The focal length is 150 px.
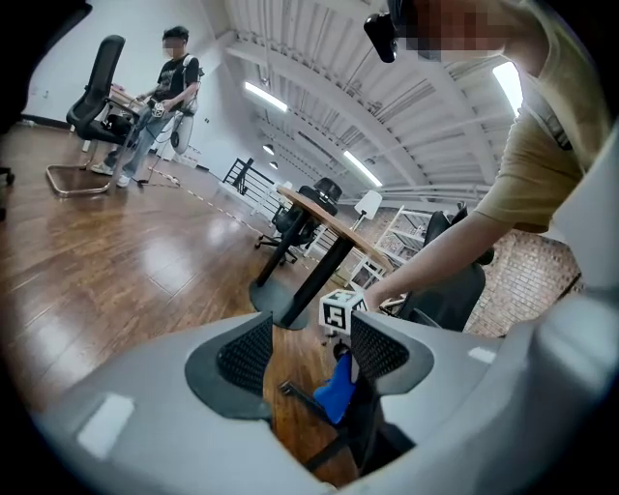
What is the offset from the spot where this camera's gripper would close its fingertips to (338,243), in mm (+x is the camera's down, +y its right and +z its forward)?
(-60, 161, 784)

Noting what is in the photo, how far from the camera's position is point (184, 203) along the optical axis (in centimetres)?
140.7

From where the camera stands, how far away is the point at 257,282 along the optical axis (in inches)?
44.95

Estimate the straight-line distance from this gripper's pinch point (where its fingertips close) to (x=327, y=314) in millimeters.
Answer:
186

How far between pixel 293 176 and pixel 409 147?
4.230 m

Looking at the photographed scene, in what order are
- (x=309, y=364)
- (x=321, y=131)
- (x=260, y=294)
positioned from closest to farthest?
(x=309, y=364) < (x=260, y=294) < (x=321, y=131)

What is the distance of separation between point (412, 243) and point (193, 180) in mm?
4602

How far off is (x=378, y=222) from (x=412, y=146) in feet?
7.642

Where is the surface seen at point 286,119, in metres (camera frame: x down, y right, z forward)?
(-3.868, -0.775, 3.666)

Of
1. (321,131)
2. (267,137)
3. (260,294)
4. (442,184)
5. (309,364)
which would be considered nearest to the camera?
(309,364)

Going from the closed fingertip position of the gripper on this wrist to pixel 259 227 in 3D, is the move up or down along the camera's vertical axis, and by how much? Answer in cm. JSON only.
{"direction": "up", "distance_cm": 37.1}

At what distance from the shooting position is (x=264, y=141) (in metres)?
4.937

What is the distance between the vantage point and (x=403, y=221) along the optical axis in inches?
129.50

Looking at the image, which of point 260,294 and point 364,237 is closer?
point 260,294

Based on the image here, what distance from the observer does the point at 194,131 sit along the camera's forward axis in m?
2.673

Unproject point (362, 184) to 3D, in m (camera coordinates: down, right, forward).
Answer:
(-2.220, 1.859, 5.008)

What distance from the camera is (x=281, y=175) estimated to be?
5.383 m

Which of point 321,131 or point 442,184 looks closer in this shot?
point 442,184

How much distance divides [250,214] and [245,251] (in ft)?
6.767

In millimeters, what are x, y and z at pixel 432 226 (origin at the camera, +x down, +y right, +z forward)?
(-62, 428, 428)

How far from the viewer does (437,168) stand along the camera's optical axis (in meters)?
2.176

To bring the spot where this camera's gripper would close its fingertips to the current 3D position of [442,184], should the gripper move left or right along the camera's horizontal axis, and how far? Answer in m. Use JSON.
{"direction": "right", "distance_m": 2.843}

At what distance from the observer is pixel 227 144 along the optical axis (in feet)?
14.523

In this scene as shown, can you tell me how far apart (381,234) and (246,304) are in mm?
3780

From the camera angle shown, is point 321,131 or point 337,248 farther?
point 321,131

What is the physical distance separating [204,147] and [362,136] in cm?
464.2

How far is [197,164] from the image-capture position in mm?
3723
